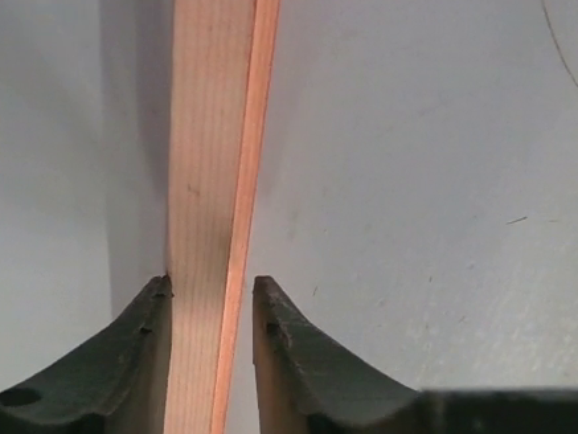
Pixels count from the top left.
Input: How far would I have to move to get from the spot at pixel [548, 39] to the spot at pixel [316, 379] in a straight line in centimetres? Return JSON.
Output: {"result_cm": 9.6}
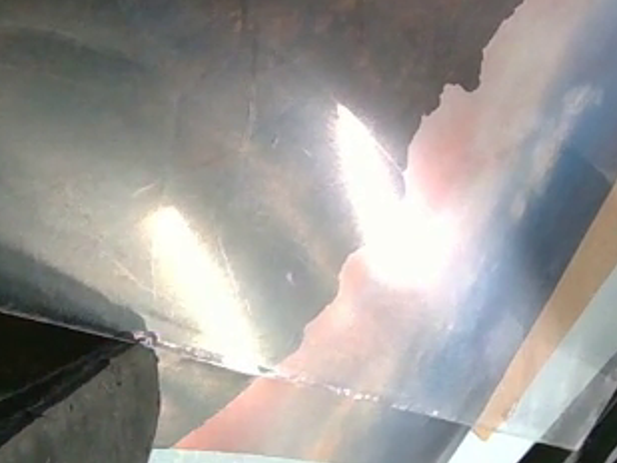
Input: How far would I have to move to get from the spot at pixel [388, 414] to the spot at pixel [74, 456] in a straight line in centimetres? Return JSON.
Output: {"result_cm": 11.8}
